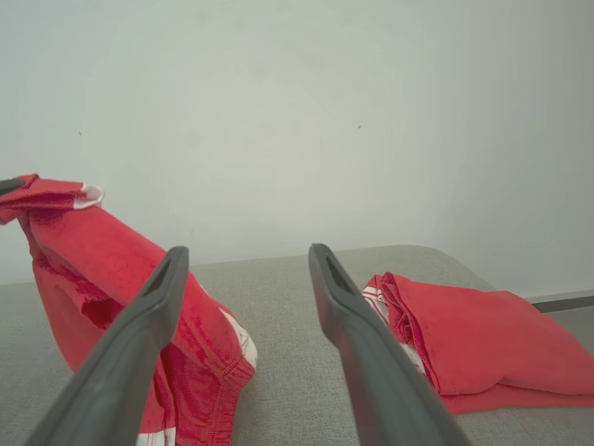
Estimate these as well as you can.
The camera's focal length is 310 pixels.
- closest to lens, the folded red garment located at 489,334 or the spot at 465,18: the folded red garment located at 489,334
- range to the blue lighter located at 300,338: blue lighter not found
